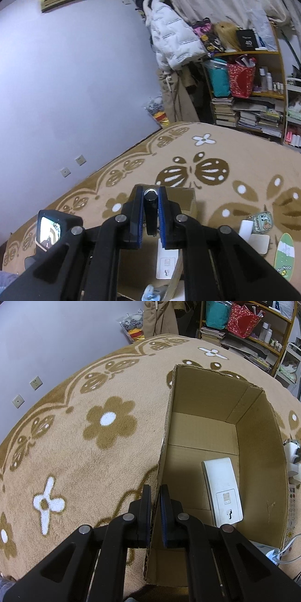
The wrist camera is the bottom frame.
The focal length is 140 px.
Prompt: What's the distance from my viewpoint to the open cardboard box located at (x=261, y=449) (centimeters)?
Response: Roughly 15.9 cm from the viewpoint.

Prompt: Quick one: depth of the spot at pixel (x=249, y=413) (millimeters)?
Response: Close to 193 mm.

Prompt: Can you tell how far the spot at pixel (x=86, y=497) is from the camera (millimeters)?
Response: Roughly 209 mm from the viewpoint.

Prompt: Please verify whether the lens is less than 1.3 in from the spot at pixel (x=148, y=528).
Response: No

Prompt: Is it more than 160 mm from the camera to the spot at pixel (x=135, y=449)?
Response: Yes

